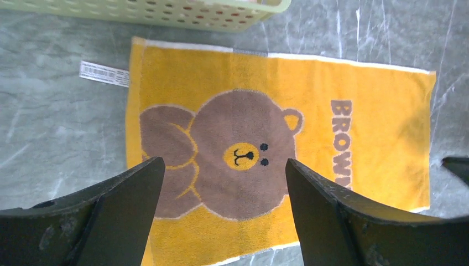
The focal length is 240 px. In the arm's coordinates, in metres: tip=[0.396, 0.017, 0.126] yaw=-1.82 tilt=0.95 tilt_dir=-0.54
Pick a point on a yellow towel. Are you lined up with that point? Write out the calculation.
Yellow towel: pixel (277, 111)
Spot straight below the gripper: (186, 150)
Error right in the image: about 0.115 m
Error up in the image: about 0.048 m
Image right, in the arm's axes = (cos(yaw), sin(yaw)) = (cos(-1.82), sin(-1.82)) = (-0.247, -0.969)
Image up, in the arm's axes = (-sin(yaw), cos(yaw)) = (0.969, -0.247)
Move = error right * image right + error up * image up = 0.115 * (-0.247, -0.969) + 0.048 * (0.969, -0.247) = (0.018, -0.123) m
New position = tip + move = (0.396, 0.017) + (0.018, -0.123) = (0.414, -0.106) m
Distance to move = sqrt(0.018^2 + (-0.123)^2) = 0.124 m
Lined up (within 0.02 m)? 0.124 >= 0.02, so no
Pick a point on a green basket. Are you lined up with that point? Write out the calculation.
Green basket: pixel (166, 13)
Spot straight below the gripper: (186, 150)
Error right in the image: about -0.029 m
Error up in the image: about 0.126 m
Image right, in the arm's axes = (cos(yaw), sin(yaw)) = (cos(-1.82), sin(-1.82)) = (-0.247, -0.969)
Image up, in the arm's axes = (-sin(yaw), cos(yaw)) = (0.969, -0.247)
Move = error right * image right + error up * image up = -0.029 * (-0.247, -0.969) + 0.126 * (0.969, -0.247) = (0.129, -0.003) m
New position = tip + move = (0.396, 0.017) + (0.129, -0.003) = (0.525, 0.014) m
Distance to move = sqrt(0.129^2 + (-0.003)^2) = 0.129 m
Lined up (within 0.02 m)? 0.129 >= 0.02, so no
